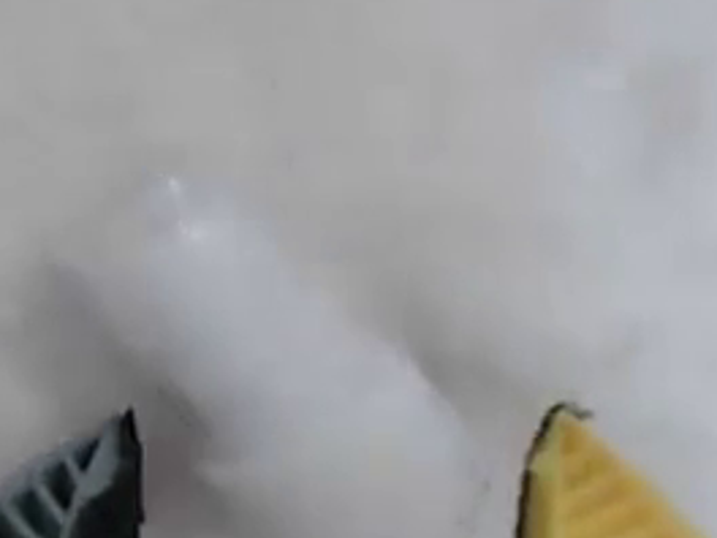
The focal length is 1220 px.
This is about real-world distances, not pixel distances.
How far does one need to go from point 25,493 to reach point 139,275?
0.087ft

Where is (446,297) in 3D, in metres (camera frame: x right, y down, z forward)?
(0.010, 0.003, 0.139)

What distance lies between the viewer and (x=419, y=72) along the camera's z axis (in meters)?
0.137

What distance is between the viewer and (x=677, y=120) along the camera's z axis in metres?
0.148

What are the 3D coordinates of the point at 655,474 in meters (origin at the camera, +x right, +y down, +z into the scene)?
(0.035, 0.024, 0.149)

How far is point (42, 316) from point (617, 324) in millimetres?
67

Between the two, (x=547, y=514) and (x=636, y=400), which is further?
(x=636, y=400)

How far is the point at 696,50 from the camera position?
0.148 metres

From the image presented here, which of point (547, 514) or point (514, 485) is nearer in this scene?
point (547, 514)

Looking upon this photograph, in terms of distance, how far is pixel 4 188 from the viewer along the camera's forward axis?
12.1 cm

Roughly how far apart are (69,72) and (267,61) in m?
0.021

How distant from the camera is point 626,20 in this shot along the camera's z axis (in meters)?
0.145

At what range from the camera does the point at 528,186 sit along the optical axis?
14.2cm

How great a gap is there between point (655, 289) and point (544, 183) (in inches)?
0.74

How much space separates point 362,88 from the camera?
0.135 m

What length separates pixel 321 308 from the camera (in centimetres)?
13.3

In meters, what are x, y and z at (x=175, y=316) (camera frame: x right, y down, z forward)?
(-0.019, 0.005, 0.126)

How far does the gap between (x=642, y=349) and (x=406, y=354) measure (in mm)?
29

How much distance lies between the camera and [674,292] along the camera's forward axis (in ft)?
0.488
